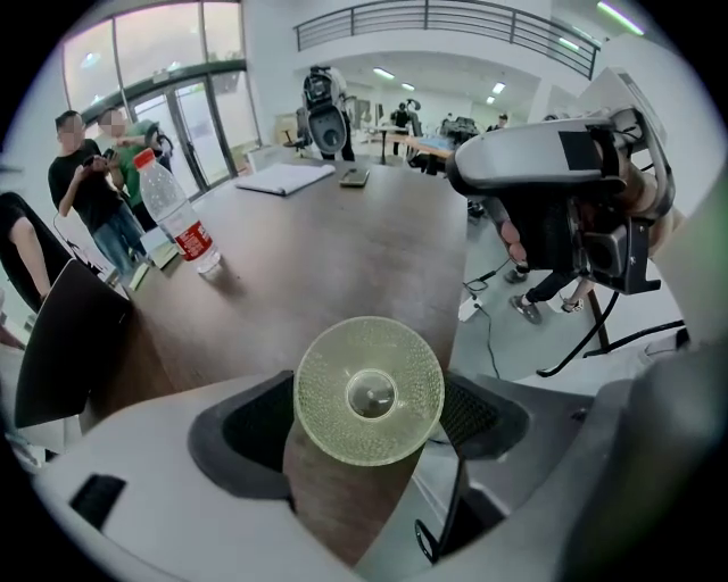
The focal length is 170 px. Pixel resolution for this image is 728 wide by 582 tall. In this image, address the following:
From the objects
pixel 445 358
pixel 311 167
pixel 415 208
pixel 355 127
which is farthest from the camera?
pixel 355 127

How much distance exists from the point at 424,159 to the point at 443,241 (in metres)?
2.113

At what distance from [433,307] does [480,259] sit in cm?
152.2

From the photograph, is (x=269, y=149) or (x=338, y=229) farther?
(x=269, y=149)

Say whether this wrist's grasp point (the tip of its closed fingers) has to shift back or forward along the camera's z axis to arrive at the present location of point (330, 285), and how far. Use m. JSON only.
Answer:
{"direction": "forward", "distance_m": 0.128}

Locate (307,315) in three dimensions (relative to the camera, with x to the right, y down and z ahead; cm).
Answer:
(-7.5, 3.5, 21.0)

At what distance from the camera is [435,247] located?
0.293 metres

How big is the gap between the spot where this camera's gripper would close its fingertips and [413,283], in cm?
15.7

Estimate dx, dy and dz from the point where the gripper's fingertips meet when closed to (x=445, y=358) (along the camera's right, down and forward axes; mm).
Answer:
(81, 27, 68)

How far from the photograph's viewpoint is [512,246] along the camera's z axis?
96mm

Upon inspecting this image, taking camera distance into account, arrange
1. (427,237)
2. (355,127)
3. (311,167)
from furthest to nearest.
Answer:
(355,127), (311,167), (427,237)

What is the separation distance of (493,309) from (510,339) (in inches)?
9.43

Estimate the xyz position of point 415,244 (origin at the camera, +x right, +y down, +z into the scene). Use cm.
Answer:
(8.7, -7.7, 29.4)

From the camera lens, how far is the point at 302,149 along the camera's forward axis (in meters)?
2.944

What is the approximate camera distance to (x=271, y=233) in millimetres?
313

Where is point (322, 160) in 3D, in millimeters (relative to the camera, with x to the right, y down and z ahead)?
(-190, -549, 629)

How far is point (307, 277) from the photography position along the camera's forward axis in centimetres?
24.6

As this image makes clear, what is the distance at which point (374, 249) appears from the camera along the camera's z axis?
284 millimetres

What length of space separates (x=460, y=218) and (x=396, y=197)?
0.547 feet

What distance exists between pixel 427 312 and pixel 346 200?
0.328 m

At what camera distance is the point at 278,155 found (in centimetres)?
276.1

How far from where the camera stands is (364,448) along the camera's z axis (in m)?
0.070

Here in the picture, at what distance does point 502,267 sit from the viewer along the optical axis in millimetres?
1324

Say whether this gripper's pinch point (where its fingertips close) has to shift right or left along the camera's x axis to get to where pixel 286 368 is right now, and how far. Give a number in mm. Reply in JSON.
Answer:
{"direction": "left", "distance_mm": 97}

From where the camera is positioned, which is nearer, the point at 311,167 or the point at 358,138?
the point at 311,167

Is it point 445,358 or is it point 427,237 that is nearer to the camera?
point 445,358

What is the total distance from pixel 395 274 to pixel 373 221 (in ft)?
0.482
